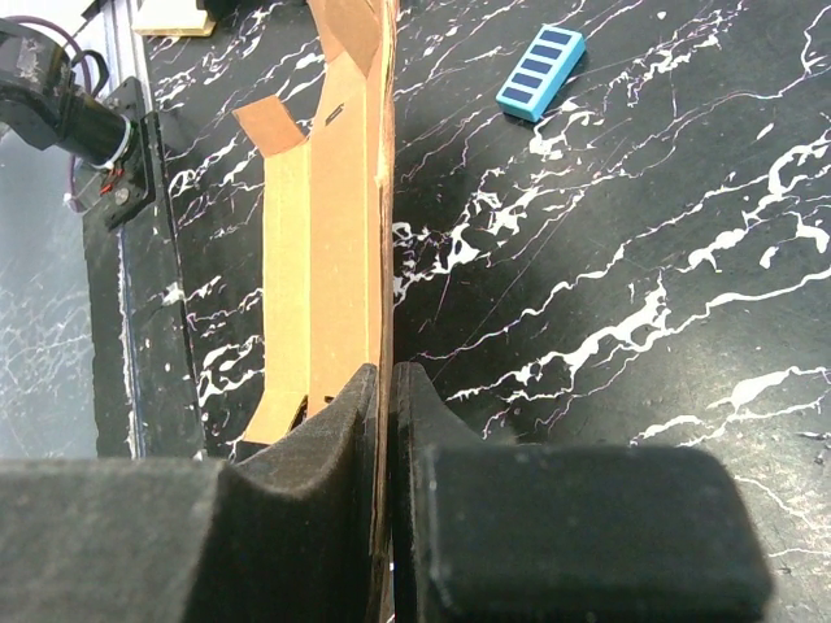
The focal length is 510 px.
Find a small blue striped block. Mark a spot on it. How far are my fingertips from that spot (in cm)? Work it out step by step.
Where the fingertips would meet: at (388, 373), depth ≈ 14.9 cm
Small blue striped block: at (543, 68), depth ≈ 31.7 cm
Forward = object depth - fingertip depth = 31.7 - 14.9 = 16.8 cm
Right of the fingertips ≈ 8.8 cm
Down from the fingertips ≈ -17.2 cm
Distance = √(forward² + right² + down²) = √(16.8² + 8.8² + (-17.2)²) = 25.6 cm
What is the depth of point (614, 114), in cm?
30.2
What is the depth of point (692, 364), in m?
0.247
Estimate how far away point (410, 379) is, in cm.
12.4
